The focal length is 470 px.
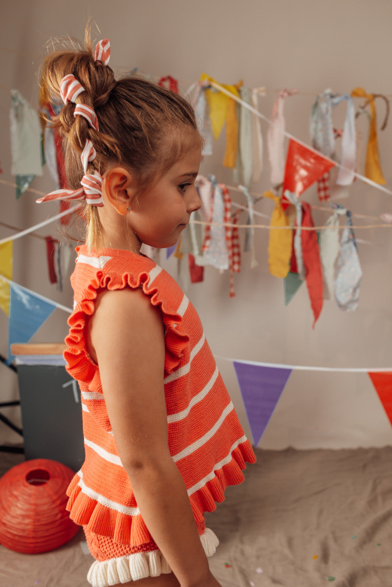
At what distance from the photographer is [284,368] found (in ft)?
5.10

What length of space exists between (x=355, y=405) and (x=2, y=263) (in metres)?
1.67

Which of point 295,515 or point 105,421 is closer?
point 105,421

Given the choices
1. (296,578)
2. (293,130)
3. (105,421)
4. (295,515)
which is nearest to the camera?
(105,421)

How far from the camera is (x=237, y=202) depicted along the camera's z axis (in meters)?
2.06

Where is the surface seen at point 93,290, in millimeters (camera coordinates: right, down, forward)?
(-109, -3, 496)

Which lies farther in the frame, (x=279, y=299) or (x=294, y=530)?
(x=279, y=299)

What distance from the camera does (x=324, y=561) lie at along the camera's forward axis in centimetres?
150

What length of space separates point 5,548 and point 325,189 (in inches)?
67.2

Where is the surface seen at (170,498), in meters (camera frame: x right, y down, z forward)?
(-0.03, 0.21, 0.47)

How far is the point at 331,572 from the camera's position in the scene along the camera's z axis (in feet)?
4.74

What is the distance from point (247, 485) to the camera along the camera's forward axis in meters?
1.92

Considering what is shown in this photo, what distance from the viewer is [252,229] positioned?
1.87 metres

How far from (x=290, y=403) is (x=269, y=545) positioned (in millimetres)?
755

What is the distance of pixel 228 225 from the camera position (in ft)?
5.33

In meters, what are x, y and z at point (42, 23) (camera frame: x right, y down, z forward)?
(-0.67, -1.18, 2.04)

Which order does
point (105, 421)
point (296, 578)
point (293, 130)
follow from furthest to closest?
point (293, 130) > point (296, 578) > point (105, 421)

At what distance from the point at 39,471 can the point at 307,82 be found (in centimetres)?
188

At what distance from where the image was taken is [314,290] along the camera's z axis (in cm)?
173

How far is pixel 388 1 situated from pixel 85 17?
4.19ft

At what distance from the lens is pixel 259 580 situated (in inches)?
56.5

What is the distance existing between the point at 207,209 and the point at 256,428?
0.82m

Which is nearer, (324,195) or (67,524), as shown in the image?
(67,524)
